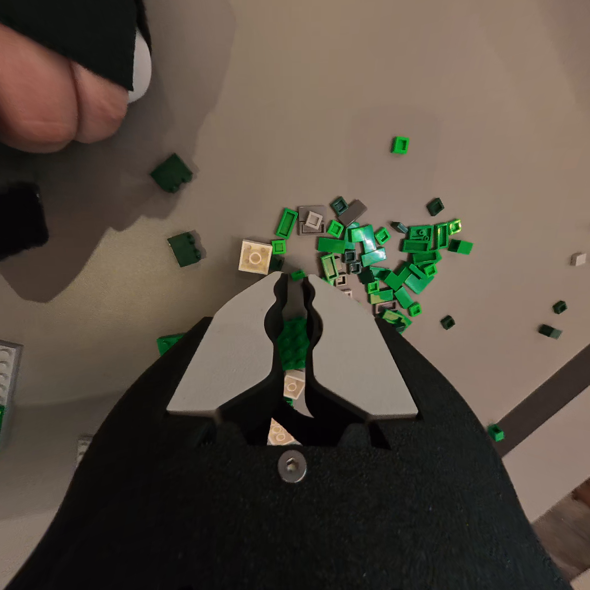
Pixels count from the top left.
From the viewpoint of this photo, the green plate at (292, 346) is 6 inches away.
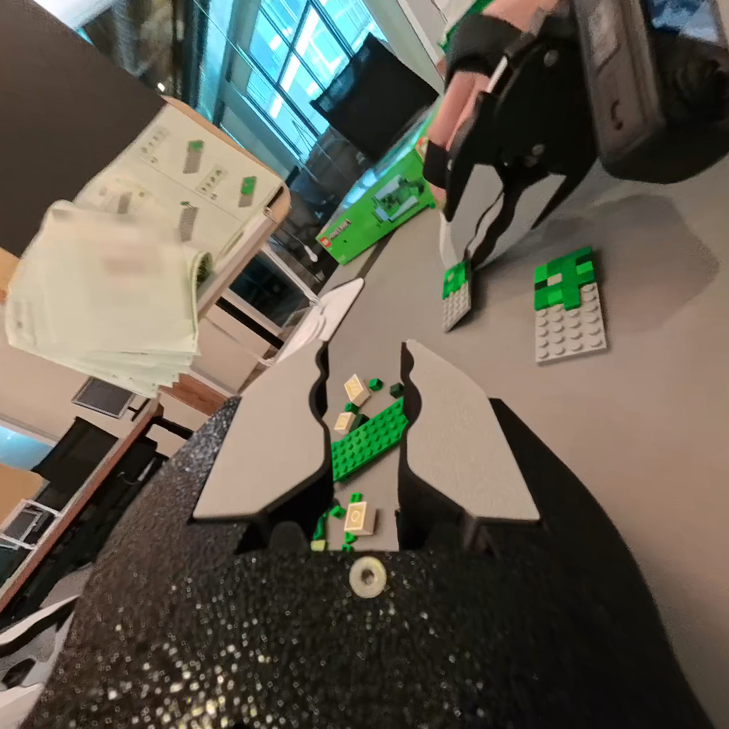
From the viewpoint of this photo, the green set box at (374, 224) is 21 inches away.
